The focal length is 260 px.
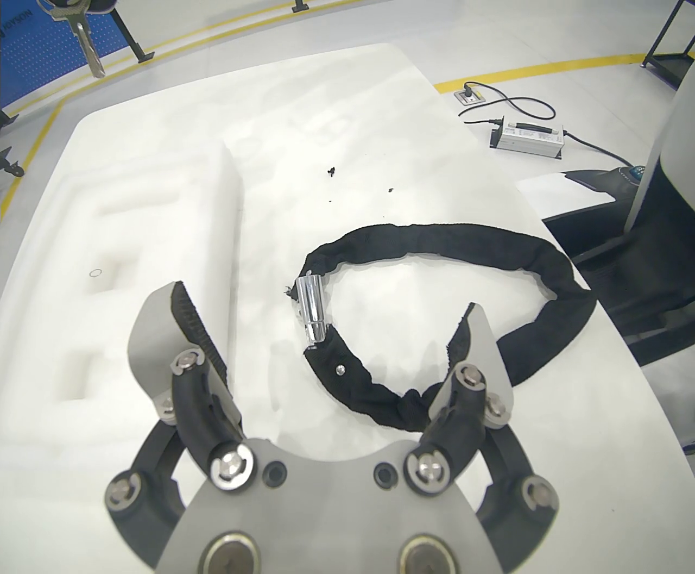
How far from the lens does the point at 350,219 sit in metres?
0.269

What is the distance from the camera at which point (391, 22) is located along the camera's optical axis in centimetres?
176.3

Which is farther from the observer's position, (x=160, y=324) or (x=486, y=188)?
(x=486, y=188)

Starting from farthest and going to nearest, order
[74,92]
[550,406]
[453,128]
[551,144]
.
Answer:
[74,92], [551,144], [453,128], [550,406]

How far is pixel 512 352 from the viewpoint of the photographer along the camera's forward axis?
0.604 ft

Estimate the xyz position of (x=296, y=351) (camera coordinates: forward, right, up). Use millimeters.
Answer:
(211, -29, -48)

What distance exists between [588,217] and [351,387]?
0.640 metres

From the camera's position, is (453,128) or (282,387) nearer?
(282,387)

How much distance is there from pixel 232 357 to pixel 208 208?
0.140 metres

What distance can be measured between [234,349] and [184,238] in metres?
0.110

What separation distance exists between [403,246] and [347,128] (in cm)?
21.2

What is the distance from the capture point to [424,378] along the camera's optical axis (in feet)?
0.632

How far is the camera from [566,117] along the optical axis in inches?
45.18

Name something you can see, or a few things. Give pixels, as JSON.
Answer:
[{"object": "chain", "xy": [467, 245]}]

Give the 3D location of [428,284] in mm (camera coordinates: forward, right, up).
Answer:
(226, 84, 7)

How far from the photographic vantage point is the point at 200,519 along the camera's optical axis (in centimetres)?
5.1

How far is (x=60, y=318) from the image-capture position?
0.689 ft

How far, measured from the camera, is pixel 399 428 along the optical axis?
162 millimetres
